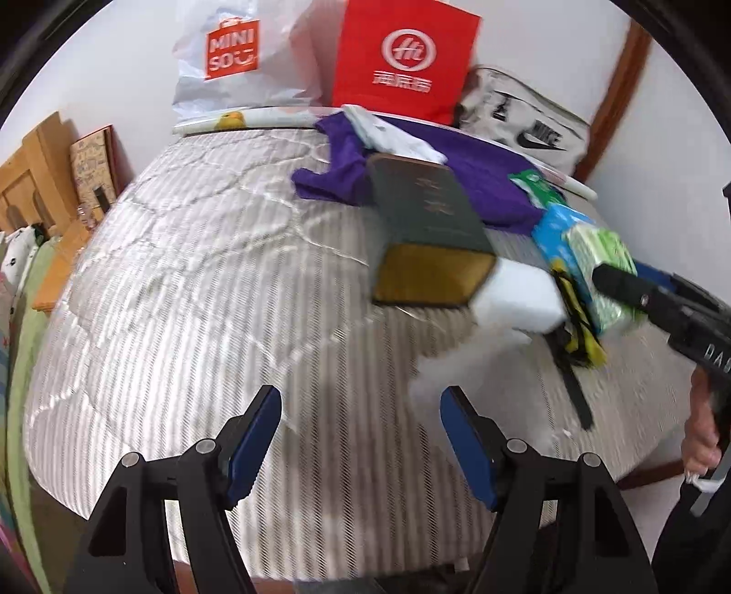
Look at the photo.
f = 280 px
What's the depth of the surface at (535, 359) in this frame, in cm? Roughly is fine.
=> About 20 cm
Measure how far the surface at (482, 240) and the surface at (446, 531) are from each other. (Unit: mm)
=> About 184 mm
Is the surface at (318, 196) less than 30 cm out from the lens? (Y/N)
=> Y
